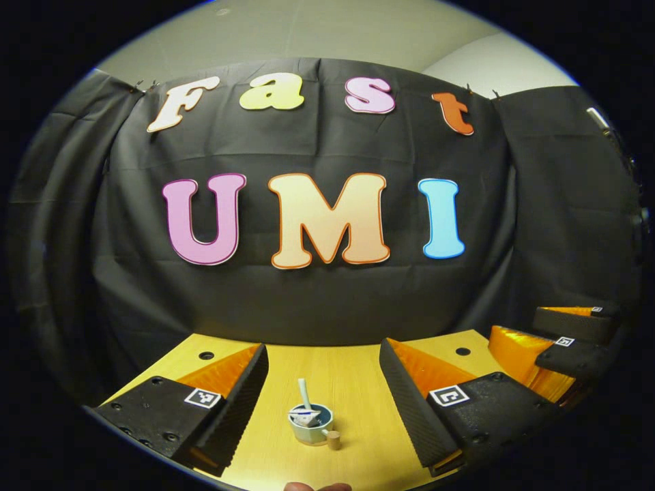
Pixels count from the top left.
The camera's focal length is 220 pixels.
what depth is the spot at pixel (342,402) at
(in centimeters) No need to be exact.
About 37 cm from the camera.

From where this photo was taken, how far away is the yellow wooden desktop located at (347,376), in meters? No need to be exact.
Close to 0.47 m.

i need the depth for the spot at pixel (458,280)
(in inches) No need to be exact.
25 in from the camera.

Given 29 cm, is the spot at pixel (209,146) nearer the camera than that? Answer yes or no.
No

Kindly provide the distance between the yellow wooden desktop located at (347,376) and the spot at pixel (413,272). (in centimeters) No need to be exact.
I'd say 39 cm.

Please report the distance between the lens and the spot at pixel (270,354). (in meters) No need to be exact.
The spot at pixel (270,354) sits about 0.57 m away.

